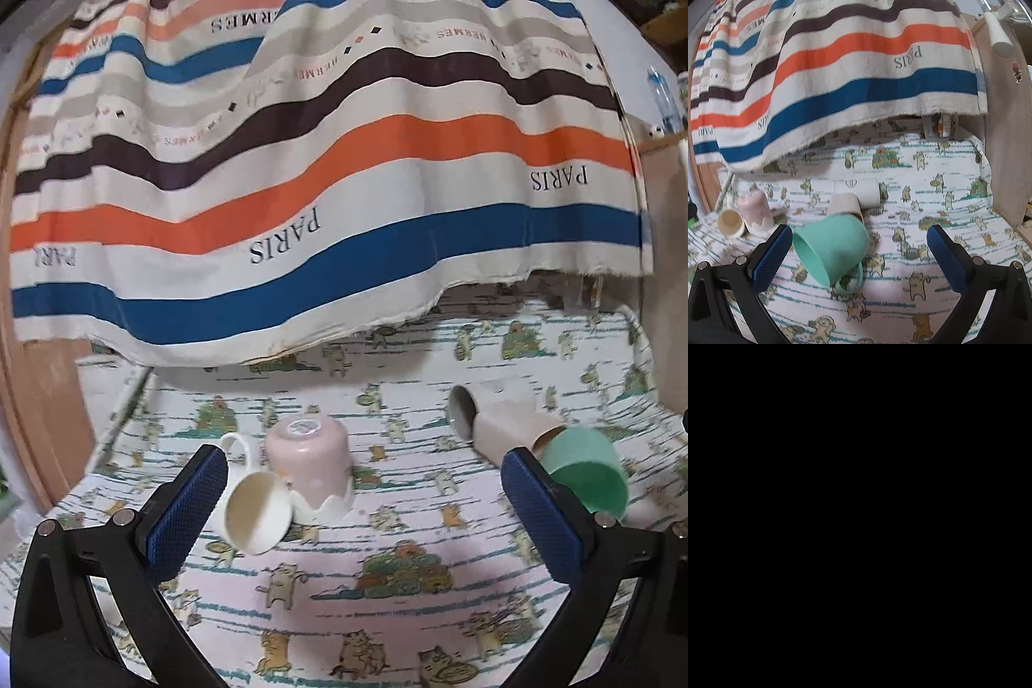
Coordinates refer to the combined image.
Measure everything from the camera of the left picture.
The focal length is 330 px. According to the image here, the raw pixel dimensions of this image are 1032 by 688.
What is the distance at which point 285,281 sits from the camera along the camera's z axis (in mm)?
414

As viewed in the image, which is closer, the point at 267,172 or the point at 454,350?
the point at 267,172

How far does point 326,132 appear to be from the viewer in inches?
14.98

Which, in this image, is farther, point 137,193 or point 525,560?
point 137,193

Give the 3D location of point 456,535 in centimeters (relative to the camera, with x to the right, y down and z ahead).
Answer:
(10.1, 17.4, 24.7)

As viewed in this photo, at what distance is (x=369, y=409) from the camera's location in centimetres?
48.0

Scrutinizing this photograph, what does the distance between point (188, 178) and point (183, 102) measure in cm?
18.8

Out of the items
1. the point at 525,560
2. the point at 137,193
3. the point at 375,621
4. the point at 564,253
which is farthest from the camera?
the point at 564,253

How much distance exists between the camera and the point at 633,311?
1.504 feet

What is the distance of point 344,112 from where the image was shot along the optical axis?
0.35 meters

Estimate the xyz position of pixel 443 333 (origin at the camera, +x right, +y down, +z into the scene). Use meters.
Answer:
(0.149, -0.016, 0.475)

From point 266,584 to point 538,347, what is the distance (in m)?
0.50

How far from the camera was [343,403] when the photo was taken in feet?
1.58

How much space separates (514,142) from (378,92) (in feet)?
0.70

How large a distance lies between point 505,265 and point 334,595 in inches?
16.82

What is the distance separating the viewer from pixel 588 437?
0.714 ft

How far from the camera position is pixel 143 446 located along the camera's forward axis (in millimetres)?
441

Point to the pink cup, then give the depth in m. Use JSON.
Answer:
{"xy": [306, 456], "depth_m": 0.275}
